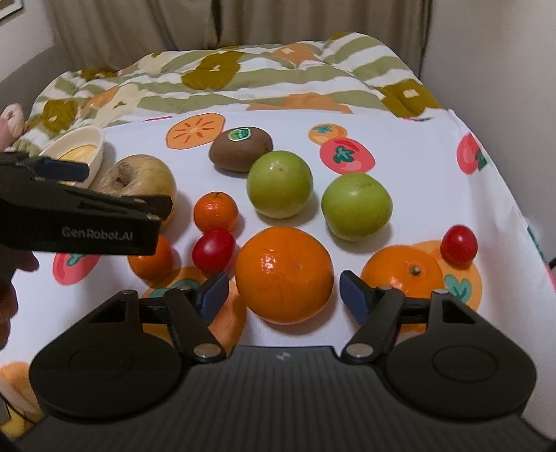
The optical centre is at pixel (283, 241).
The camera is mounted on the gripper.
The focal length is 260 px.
camera frame is x right, y down, z forward. where is the kiwi, in inches? Answer: (-1.7, -2.5, 9.3)
How is the apple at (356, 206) positioned relative to the camera? Give its x, y, z in inches, where the axes are x right, y down, z forward. Answer: (2.0, -0.2, 6.9)
